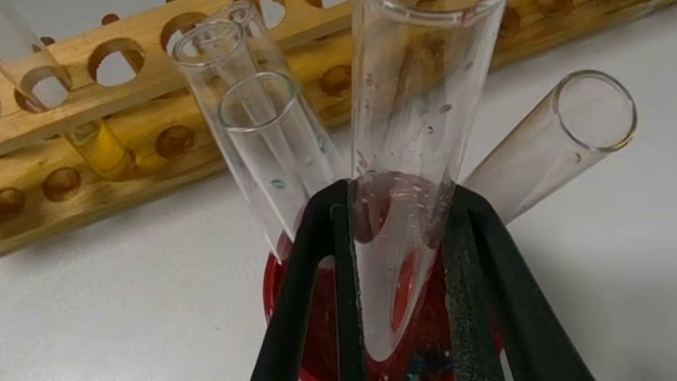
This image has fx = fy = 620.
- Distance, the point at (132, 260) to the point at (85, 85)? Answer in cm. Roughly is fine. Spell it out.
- ten centimetres
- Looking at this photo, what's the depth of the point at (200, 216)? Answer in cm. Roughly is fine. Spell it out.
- thirty-one centimetres
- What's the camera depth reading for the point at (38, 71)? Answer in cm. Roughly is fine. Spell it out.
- twenty-three centimetres
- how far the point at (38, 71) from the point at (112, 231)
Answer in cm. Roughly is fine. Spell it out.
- eleven centimetres
